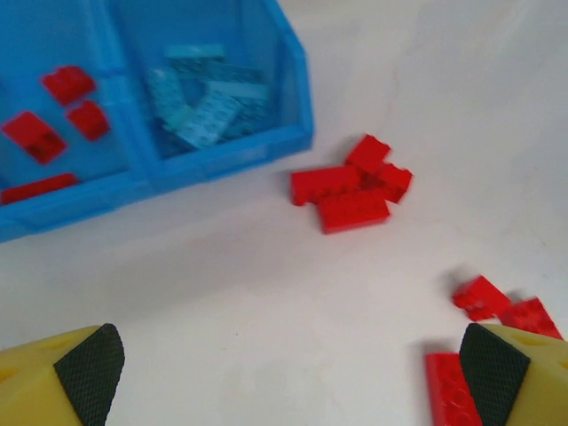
Prompt: For the red lego seen at column 34, row 137 to end up at the studded bright red plastic brick seen at column 453, row 404, does it shift right or left?
Response: right

Prompt: Considering only the vertical axis of the image, is the blue tray seen at column 117, row 39 down or up from the studded bright red plastic brick seen at column 453, row 404?
Response: up

Prompt: If the robot picked up the red lego seen at column 34, row 137, which horizontal direction would it need to carry it to reach the square red plastic brick seen at column 527, row 315?
Response: right

Prompt: Do your fingertips sit left of the blue tray seen at column 117, row 39? Answer yes or no.
Response: no

Prompt: To place the blue tray seen at column 117, row 39 at the square red plastic brick seen at column 527, row 315, would a person move it down or up in the picture?
Response: down

